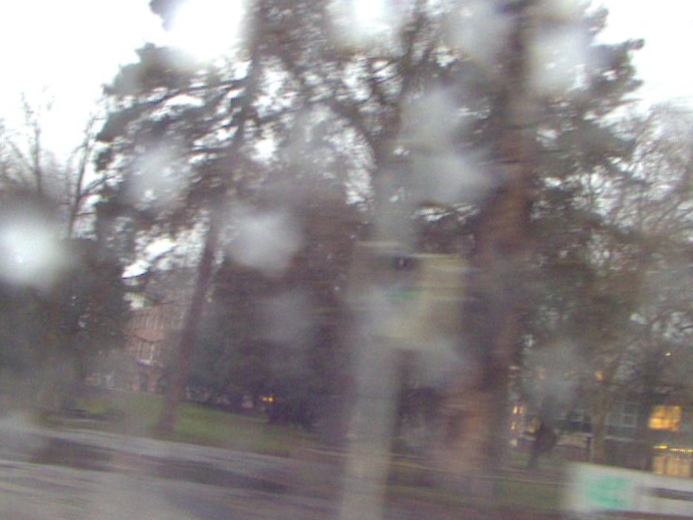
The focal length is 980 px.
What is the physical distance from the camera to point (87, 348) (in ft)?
153

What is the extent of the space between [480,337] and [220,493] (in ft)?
30.8

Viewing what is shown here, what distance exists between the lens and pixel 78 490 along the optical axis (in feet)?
45.4

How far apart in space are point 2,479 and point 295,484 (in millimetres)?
8584

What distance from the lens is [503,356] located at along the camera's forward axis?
78.2ft

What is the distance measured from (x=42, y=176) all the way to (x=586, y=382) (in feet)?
128

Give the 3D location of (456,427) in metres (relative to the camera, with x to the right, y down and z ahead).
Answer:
(2.63, 3.89, 23.56)

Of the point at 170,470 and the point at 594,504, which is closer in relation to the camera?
the point at 594,504

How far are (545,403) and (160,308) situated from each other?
94.5ft

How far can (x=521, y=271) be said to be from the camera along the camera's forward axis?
23579 mm

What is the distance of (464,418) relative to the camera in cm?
2360

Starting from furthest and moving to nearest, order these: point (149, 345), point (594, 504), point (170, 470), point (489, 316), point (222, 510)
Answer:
point (149, 345) → point (170, 470) → point (489, 316) → point (594, 504) → point (222, 510)

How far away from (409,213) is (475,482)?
1516 cm

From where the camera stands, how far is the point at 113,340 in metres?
50.1

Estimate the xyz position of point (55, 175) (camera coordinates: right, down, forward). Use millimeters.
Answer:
(-9661, -2645, 32640)

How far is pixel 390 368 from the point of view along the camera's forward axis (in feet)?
30.3

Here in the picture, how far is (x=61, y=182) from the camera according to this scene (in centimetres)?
3227

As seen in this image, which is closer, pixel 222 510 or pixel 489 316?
pixel 222 510

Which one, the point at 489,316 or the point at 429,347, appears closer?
the point at 429,347

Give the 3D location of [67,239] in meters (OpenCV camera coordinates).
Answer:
(-9.21, -0.63, 32.23)

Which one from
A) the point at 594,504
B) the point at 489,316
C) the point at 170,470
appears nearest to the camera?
the point at 594,504

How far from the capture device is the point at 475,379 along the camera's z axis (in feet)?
77.8

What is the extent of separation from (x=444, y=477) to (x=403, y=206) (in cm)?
1525
